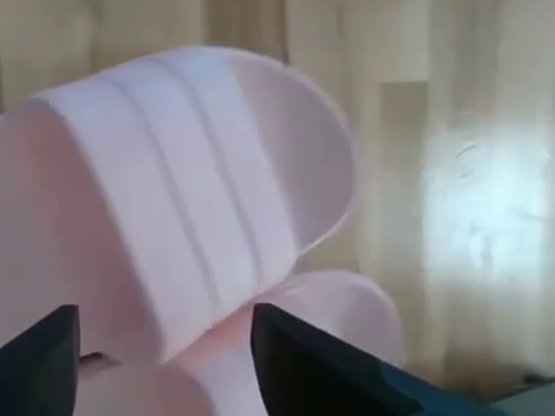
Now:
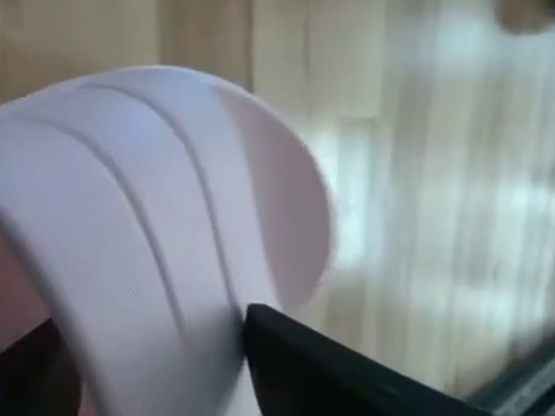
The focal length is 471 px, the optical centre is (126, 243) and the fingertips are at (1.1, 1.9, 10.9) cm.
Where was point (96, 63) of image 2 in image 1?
[156, 45]
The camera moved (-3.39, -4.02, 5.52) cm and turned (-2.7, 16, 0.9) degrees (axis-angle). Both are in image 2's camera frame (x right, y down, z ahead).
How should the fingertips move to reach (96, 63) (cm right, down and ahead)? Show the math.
Same point in image 1: (156, 45)
Lens distortion: small
Without the rotation = (156, 45) rotated by (2.7, -16, -0.9) degrees = (19, 14)
Shift in x = 19 - 96 = -77 px
Pixels from centre = 19 - 126 = -107 px
Depth = (focal length × move right - pixels from centre × move ahead) / shift = (471 × (-3.39) - (-107) × 5.52) / (-77) = (-1596.69 - (-590.64)) / (-77) = -1006.05 / (-77) = 13.1 cm
Right of the camera = (x - centre x) × depth / focal length = (96 - 126) × 13.1 / 471 = -0.8 cm
Down from the camera = (y - centre y) × depth / focal length = (63 - 243) × 13.1 / 471 = -5.0 cm
From the fingertips = (right, down, depth) - fingertips = (-0.8, -5.0, 13.1) - (1.1, 1.9, 10.9) = (-1.9, -6.9, 2.2) cm
Between the fingers? no
